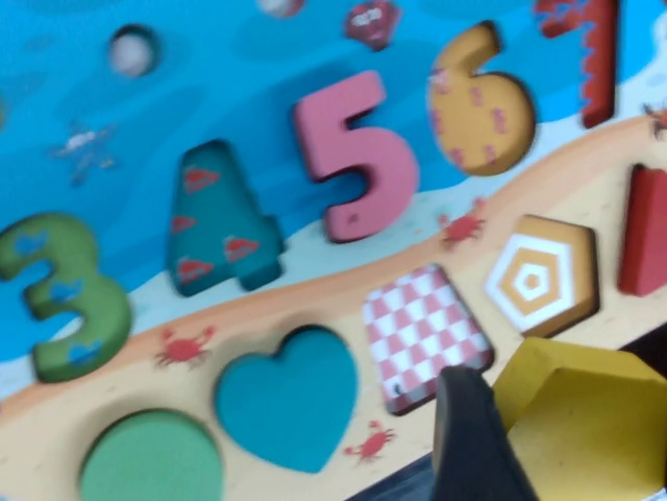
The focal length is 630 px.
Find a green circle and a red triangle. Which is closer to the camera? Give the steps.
Green circle: at (156, 454), depth ≈ 15.0 cm
Red triangle: at (642, 276), depth ≈ 17.4 cm
Comparison: 15.0 < 17.4
Closer to the camera: green circle
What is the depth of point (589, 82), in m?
0.176
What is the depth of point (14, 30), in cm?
14.5
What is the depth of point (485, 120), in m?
0.172
